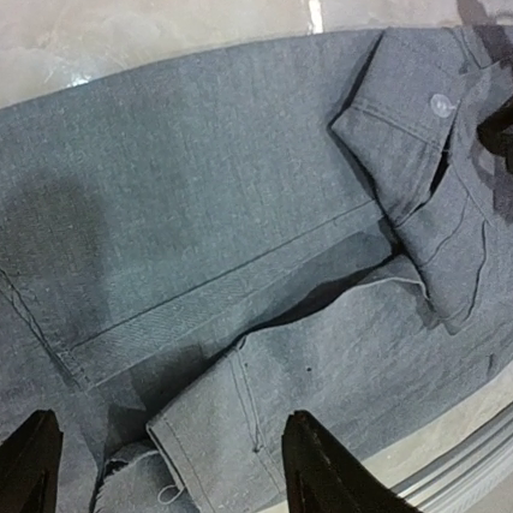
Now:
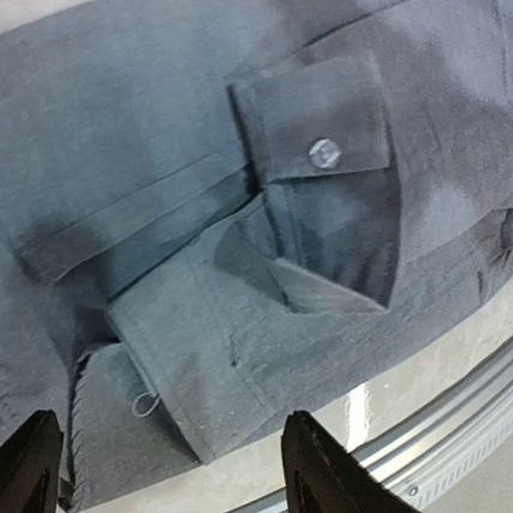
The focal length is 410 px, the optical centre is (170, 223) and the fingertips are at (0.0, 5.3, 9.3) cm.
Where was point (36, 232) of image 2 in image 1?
[74, 331]
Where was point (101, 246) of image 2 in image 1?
[143, 354]
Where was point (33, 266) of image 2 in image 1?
[69, 368]
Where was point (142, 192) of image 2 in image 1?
[190, 295]
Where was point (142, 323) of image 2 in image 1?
[180, 433]
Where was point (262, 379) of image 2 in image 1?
[279, 459]
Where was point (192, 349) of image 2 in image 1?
[221, 443]
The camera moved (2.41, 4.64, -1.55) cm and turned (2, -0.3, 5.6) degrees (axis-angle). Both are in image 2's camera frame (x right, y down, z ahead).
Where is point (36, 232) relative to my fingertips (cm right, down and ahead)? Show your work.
Match in image 1: (74, 331)
Lens distortion: small
Without the rotation = (74, 331) rotated by (-2, 0.3, -5.6) degrees = (87, 355)
Disparity in y = 355 - 232 = 123 px
Pixels from centre = 355 - 223 = 132 px
Depth = (focal length * move down - pixels from centre * move ahead) / disparity = (410 * 4.64 - 132 * (-1.55)) / 123 = (1902.4 - (-204.6)) / 123 = 2107 / 123 = 17.1 cm
Right of the camera ~ -5.8 cm
Down from the camera ~ 0.4 cm
Offset = (right, down, depth) - fingertips = (-5.8, 0.4, 17.1) - (0.0, 5.3, 9.3) = (-5.8, -4.9, 7.8) cm
Between the fingers? no
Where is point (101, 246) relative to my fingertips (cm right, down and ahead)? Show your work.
Match in image 1: (143, 354)
Lens distortion: small
Without the rotation = (143, 354) rotated by (-2, 0.3, -5.6) degrees = (159, 372)
Disparity in y = 372 - 246 = 126 px
Pixels from centre = 372 - 223 = 149 px
Depth = (focal length * move down - pixels from centre * move ahead) / disparity = (410 * 4.64 - 149 * (-1.55)) / 126 = (1902.4 - (-230.95)) / 126 = 2133.35 / 126 = 16.9 cm
Right of the camera = (x - centre x) * depth / focal length = (101 - 170) * 16.9 / 410 = -2.8 cm
Down from the camera = (y - centre y) * depth / focal length = (246 - 223) * 16.9 / 410 = 0.9 cm
Offset = (right, down, depth) - fingertips = (-2.8, 0.9, 16.9) - (0.0, 5.3, 9.3) = (-2.8, -4.4, 7.6) cm
Between the fingers? no
